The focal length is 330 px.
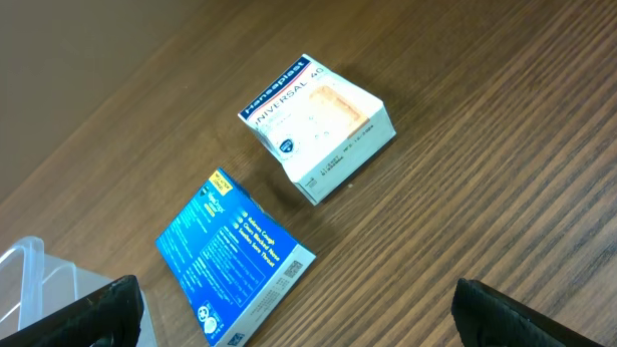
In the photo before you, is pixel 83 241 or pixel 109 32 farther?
pixel 109 32

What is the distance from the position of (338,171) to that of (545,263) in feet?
0.407

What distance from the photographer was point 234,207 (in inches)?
9.16

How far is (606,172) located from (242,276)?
8.21 inches

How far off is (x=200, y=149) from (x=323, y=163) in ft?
0.601

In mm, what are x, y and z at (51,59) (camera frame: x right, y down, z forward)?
(-383, -170, 478)

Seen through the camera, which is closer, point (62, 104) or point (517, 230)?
point (517, 230)

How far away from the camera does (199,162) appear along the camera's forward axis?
33.3 cm

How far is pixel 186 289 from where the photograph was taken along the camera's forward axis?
21.7cm

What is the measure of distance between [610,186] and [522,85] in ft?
0.266

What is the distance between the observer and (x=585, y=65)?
20.0 cm

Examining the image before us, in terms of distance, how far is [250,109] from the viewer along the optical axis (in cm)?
26.4

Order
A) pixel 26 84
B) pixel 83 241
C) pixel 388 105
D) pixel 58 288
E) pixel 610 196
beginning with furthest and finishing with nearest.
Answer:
pixel 26 84, pixel 83 241, pixel 388 105, pixel 58 288, pixel 610 196

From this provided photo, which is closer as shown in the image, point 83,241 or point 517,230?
point 517,230

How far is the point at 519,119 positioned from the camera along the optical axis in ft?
0.665

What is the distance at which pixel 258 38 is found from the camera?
40.7cm

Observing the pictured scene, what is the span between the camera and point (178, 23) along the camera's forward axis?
551 millimetres

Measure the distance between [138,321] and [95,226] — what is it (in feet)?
1.098

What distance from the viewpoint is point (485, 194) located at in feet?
0.624

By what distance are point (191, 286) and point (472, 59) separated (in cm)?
25.7

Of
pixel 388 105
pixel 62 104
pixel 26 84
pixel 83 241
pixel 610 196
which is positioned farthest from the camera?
pixel 62 104

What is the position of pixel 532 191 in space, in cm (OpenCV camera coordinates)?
(12.4, 1.0, 18.0)

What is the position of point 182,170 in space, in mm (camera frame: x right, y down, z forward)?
(-133, -3, 341)
